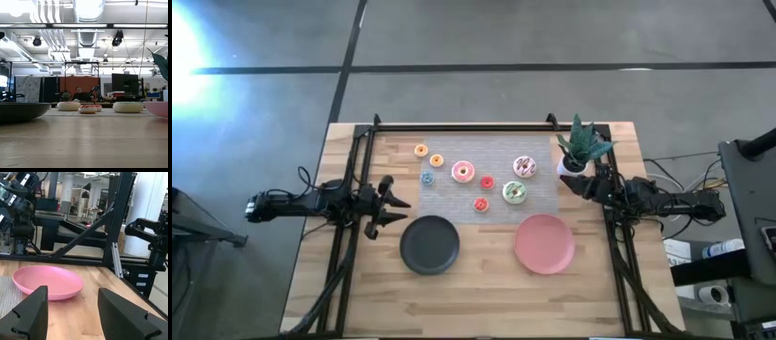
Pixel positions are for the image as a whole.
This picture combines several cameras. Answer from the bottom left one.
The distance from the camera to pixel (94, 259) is 34.8 inches.
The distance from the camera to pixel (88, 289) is 22.4 inches.
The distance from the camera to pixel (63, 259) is 31.2 inches.
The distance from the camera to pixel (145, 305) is 21.4 inches.
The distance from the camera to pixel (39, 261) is 29.6 inches.
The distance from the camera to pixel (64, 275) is 23.7 inches.
